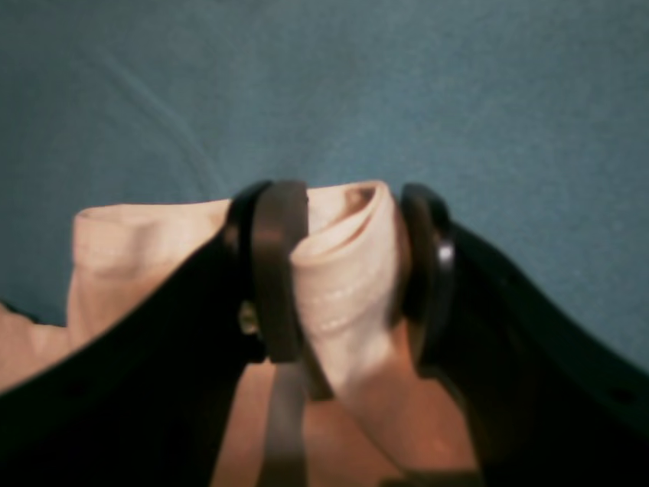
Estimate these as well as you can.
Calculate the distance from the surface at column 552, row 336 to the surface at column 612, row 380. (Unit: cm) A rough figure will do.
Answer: 1 centimetre
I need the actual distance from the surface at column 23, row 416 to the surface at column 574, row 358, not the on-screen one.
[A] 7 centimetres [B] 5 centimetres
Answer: A
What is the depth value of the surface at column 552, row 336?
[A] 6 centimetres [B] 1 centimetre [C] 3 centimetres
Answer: A
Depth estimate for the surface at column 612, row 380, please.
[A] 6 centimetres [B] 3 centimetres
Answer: A
